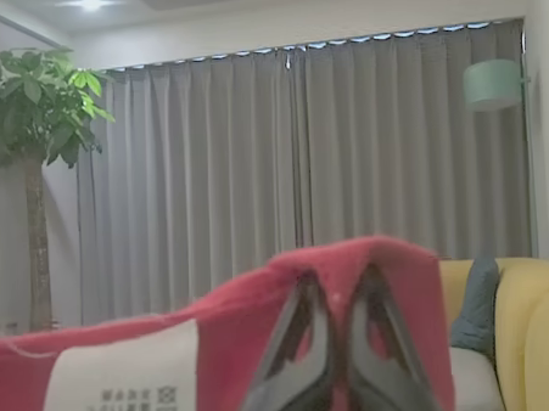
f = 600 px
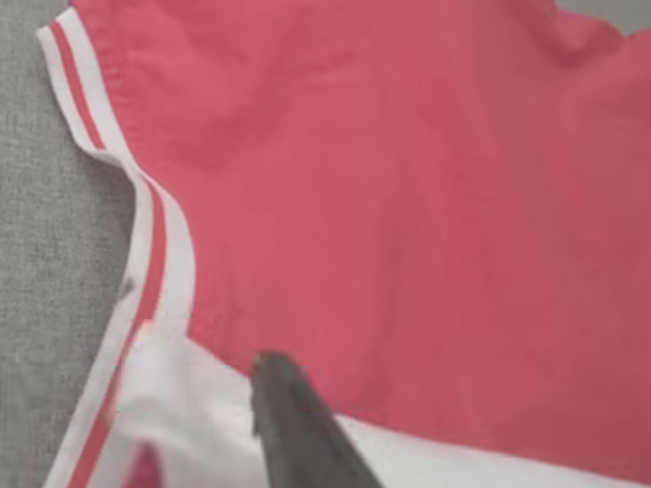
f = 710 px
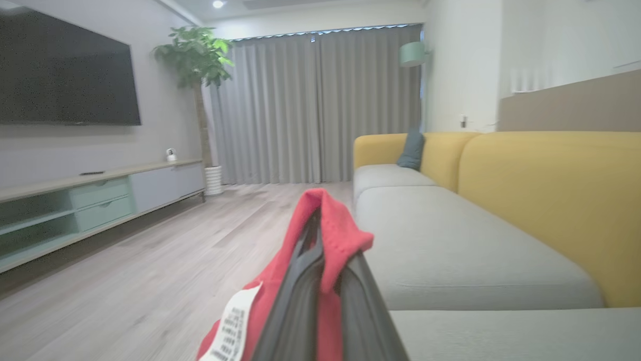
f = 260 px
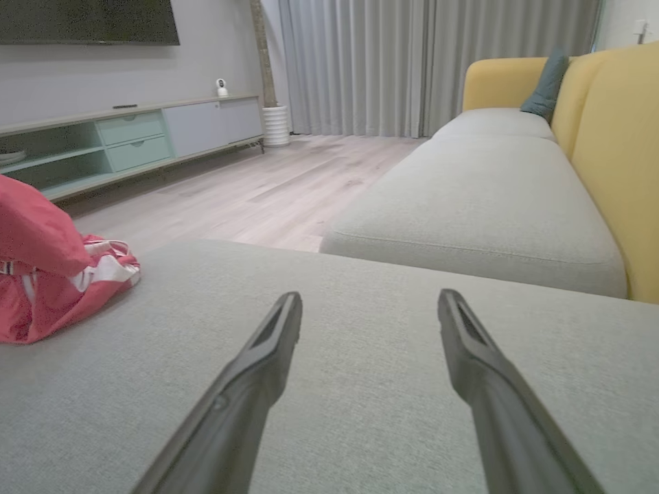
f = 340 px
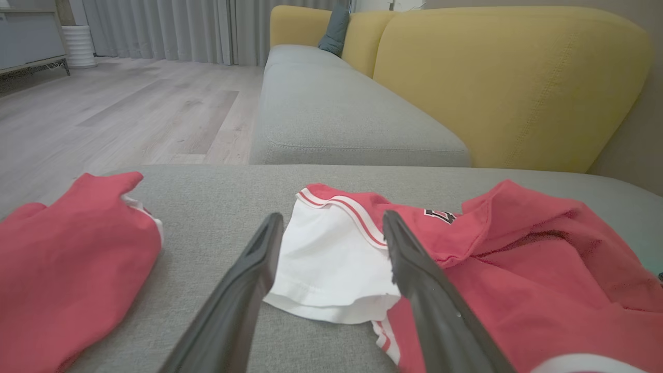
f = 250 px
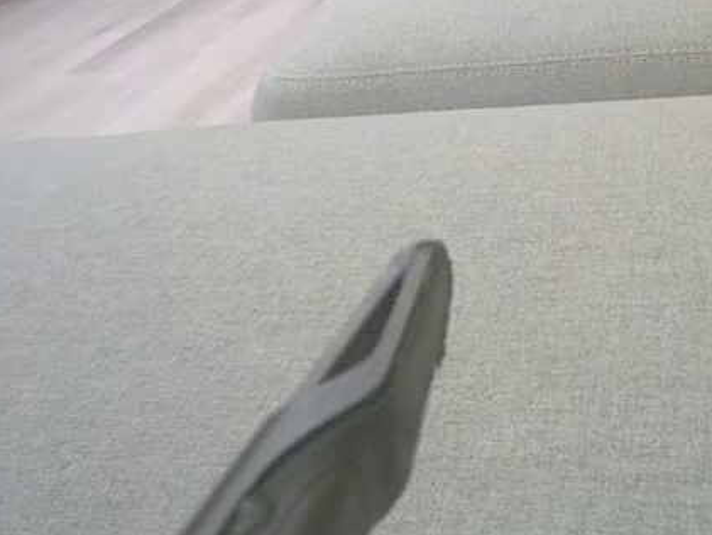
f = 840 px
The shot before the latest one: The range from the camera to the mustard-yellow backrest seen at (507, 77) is 0.60 m.
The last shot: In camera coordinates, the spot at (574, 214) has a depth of 0.35 m.
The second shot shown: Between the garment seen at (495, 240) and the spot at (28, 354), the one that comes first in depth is the spot at (28, 354).
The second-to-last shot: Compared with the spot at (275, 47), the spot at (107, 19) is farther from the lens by 0.46 m.
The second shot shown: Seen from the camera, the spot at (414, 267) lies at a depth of 0.19 m.
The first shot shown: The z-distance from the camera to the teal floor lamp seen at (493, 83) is 3.02 m.
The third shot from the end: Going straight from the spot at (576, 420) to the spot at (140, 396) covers 0.34 m.
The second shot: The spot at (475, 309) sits 0.20 m from the camera.
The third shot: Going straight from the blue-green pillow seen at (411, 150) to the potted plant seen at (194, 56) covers 2.58 m.
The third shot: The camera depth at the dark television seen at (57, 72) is 1.75 m.
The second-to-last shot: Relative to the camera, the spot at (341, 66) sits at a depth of 1.48 m.
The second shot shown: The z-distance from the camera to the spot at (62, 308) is 0.15 m.
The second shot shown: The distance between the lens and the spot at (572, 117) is 0.28 m.
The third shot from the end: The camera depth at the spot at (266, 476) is 0.21 m.
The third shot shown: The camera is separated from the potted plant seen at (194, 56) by 2.96 m.
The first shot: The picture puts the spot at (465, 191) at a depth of 3.61 m.
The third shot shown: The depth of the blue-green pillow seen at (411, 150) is 2.45 m.
